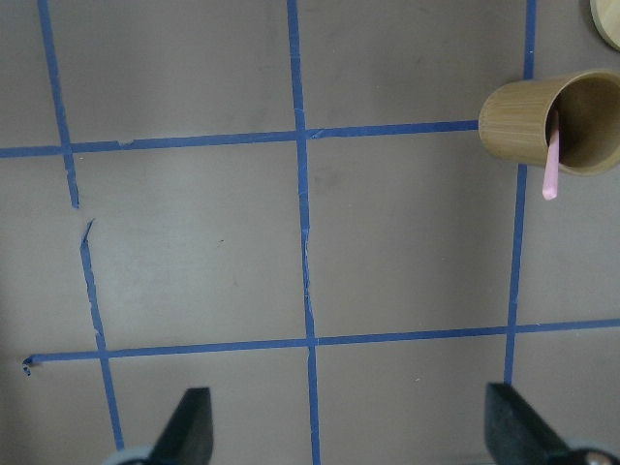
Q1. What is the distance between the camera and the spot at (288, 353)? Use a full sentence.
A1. The estimated depth of the spot at (288, 353) from the camera is 53.4 cm.

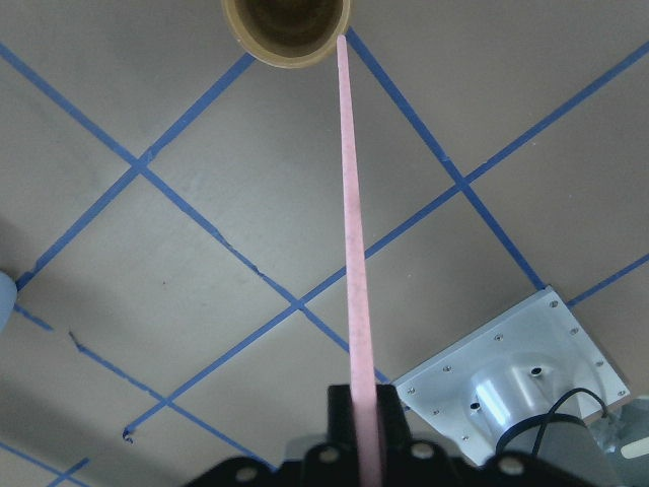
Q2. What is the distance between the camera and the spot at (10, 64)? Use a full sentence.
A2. The estimated depth of the spot at (10, 64) from the camera is 41.5 cm.

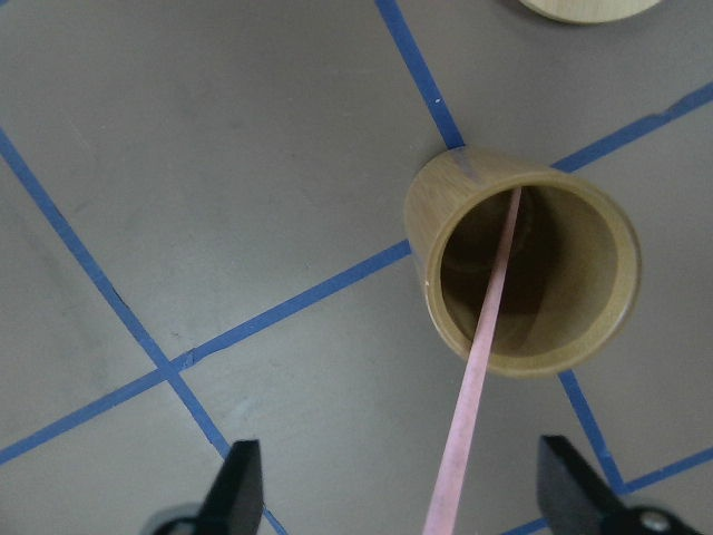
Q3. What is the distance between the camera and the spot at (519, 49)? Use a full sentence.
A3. The estimated depth of the spot at (519, 49) from the camera is 29.0 cm.

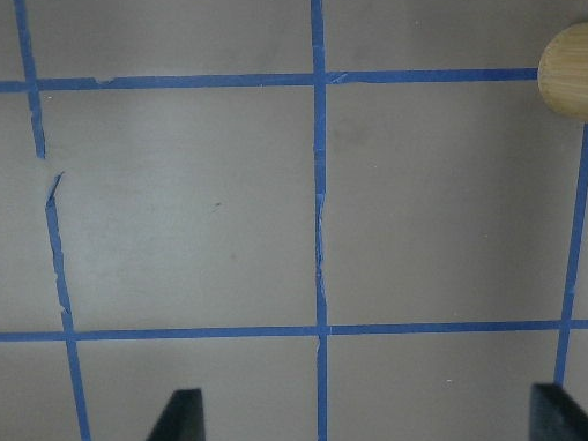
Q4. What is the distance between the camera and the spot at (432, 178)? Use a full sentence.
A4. The estimated depth of the spot at (432, 178) from the camera is 47.6 cm.

